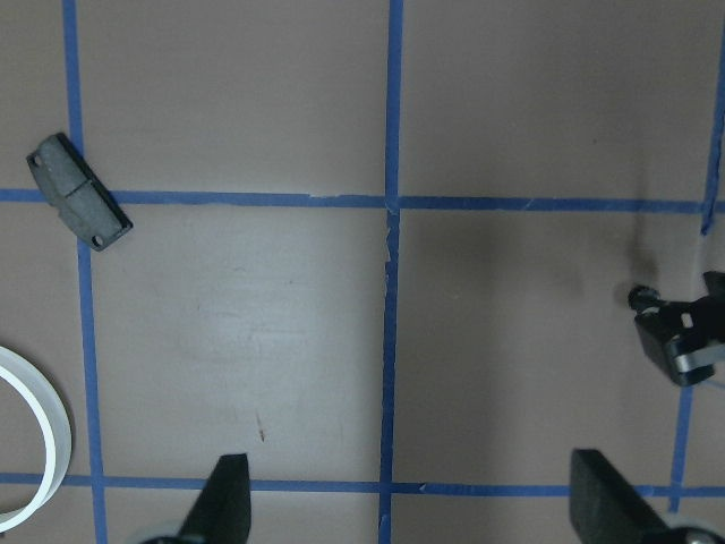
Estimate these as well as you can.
(1) Find the distance between the block at pixel (76, 194) and the camera.
Solution: roughly 15.5 in
(2) Tell me the distance between the camera and the spot at (461, 410).
Solution: roughly 16.9 in
(3) Does the spot at (677, 283) fall at a range of less than 7.7 in from the camera?
Solution: no
(4) I want to know how far the spot at (346, 87) is from the camera.
Solution: roughly 15.4 in
(5) Depth to the spot at (80, 88), please.
Solution: roughly 15.4 in
(6) depth from camera for the spot at (691, 348)
Solution: roughly 12.2 in
(7) Looking at this photo, what's the depth of the spot at (71, 526)?
Solution: roughly 17.7 in
